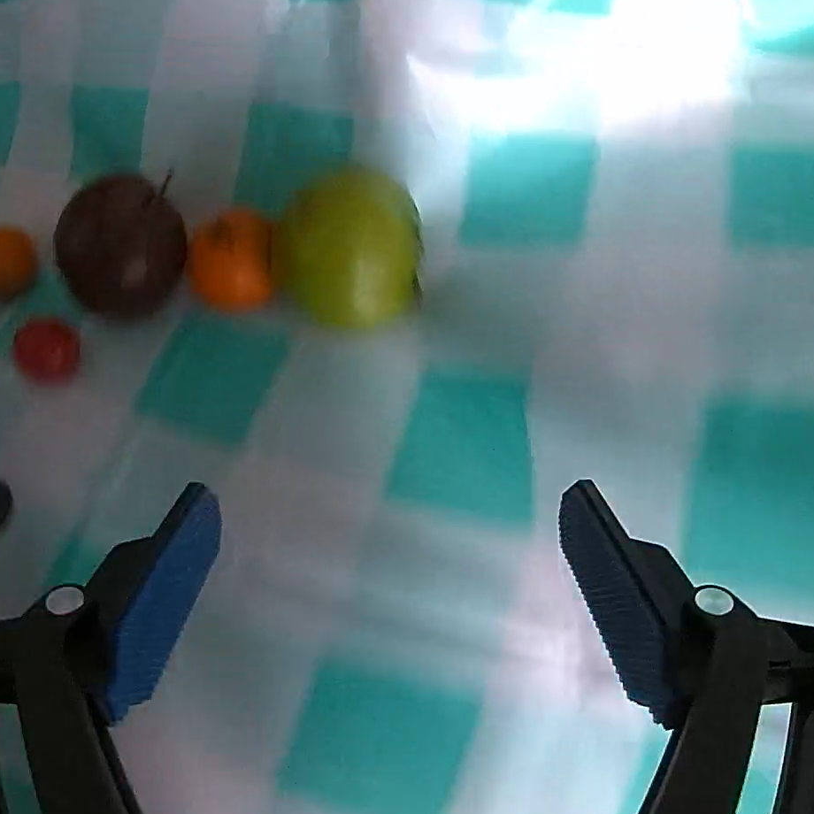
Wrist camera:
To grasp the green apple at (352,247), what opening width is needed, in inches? I'd put it at 2.6 in.
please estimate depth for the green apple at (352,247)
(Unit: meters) It's 0.220 m away.
